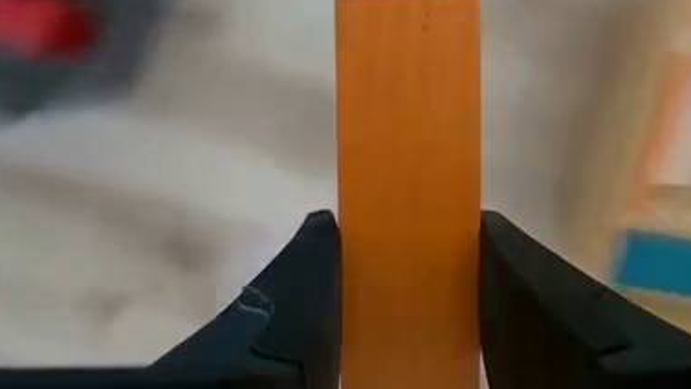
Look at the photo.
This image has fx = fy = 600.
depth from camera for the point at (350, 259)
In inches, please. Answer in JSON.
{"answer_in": 3.8}
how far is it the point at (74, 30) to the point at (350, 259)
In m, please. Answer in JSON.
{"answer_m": 0.228}
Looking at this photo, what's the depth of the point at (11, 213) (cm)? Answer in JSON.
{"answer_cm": 29.9}
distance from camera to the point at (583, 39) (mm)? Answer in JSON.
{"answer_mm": 279}
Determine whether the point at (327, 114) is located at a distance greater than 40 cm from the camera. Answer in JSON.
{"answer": false}
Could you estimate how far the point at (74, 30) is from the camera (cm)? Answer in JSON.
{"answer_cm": 26.8}
